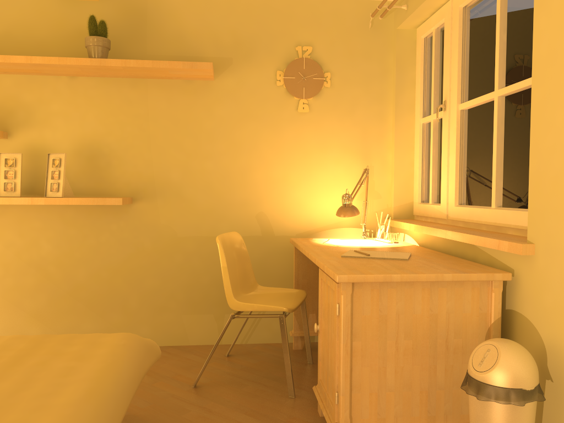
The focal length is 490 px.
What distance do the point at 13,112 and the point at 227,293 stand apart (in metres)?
1.81

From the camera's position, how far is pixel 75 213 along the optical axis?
3113 millimetres

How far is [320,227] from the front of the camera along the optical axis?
10.8 ft

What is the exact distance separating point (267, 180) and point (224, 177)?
11.0 inches

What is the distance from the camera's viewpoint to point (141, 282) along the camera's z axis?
3.17 metres

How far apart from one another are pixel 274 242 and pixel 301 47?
130 cm

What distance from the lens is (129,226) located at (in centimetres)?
315

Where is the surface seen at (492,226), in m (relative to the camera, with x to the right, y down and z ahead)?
(1.00, 0.07, 2.32)

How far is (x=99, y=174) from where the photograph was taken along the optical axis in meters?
3.12

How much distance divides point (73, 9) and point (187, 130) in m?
1.02

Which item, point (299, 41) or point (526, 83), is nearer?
point (526, 83)

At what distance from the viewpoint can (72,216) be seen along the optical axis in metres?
3.11

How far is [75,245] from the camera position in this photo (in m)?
3.12

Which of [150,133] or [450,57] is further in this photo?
[150,133]

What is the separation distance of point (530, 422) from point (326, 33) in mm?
2551

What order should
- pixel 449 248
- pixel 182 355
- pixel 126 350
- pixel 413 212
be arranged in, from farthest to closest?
pixel 413 212, pixel 182 355, pixel 449 248, pixel 126 350

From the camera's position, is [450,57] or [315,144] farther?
[315,144]

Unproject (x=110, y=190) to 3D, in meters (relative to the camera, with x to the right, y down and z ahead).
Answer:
(-1.10, -0.13, 3.13)

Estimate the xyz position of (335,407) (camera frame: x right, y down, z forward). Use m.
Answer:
(0.20, 0.75, 1.86)

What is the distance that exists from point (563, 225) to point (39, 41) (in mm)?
3038

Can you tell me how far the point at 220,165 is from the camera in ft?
10.5

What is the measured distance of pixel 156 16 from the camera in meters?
3.11

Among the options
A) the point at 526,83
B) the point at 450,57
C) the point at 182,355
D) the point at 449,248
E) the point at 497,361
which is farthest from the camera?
the point at 182,355
